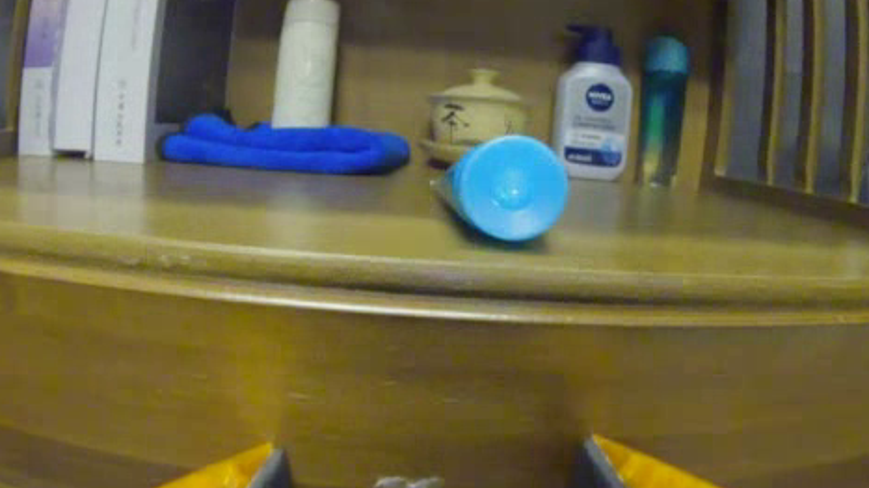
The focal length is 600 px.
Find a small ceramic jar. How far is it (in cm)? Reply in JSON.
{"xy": [473, 112], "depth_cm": 40.6}
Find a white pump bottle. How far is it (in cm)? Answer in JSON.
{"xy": [309, 43], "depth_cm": 41.7}
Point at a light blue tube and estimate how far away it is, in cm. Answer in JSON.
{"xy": [508, 189], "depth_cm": 16.3}
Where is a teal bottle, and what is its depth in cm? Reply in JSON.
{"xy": [663, 99], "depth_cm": 46.5}
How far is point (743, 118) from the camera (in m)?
0.435
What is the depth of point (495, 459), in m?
0.139
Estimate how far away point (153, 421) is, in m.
0.133
